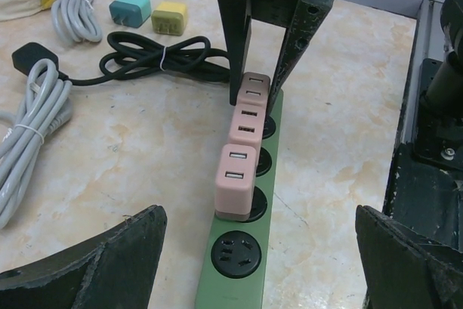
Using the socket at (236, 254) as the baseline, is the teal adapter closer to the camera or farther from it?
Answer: farther
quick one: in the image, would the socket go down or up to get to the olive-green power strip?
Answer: down
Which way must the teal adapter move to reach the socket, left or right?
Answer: right
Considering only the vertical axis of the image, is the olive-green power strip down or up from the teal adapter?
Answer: down
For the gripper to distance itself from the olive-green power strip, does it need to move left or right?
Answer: right
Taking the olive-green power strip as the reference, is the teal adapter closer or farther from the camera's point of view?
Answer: farther
